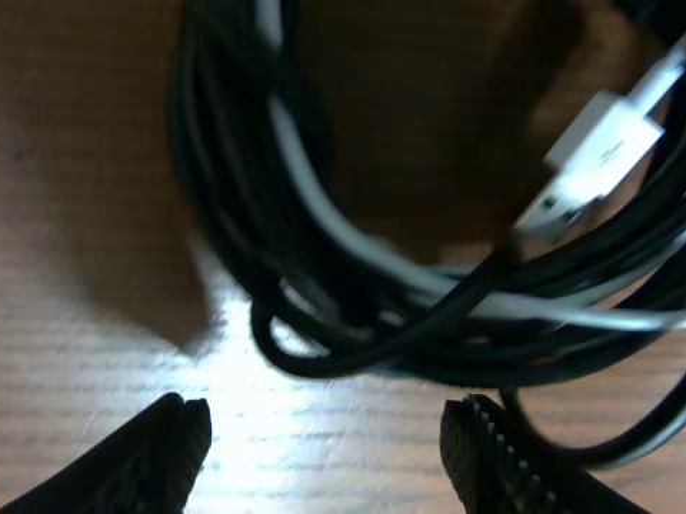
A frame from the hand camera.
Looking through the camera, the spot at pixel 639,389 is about 14 cm away.
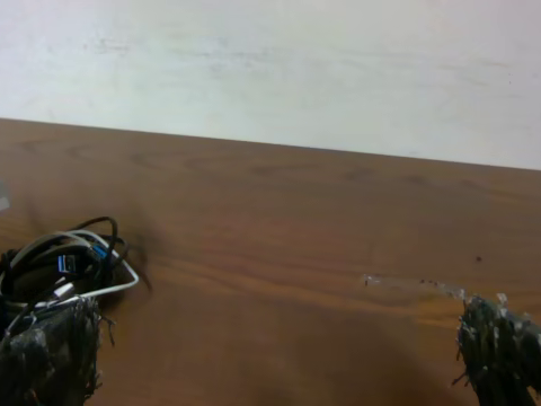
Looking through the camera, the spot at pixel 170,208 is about 44 cm away.
